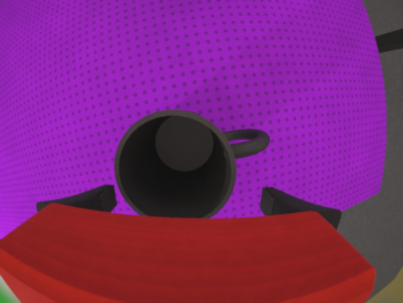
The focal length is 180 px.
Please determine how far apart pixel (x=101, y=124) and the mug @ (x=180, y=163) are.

Roughly 105 millimeters.

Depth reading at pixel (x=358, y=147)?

It's roughly 212 millimeters from the lens.

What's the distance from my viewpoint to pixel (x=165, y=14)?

It's about 169 millimeters away.

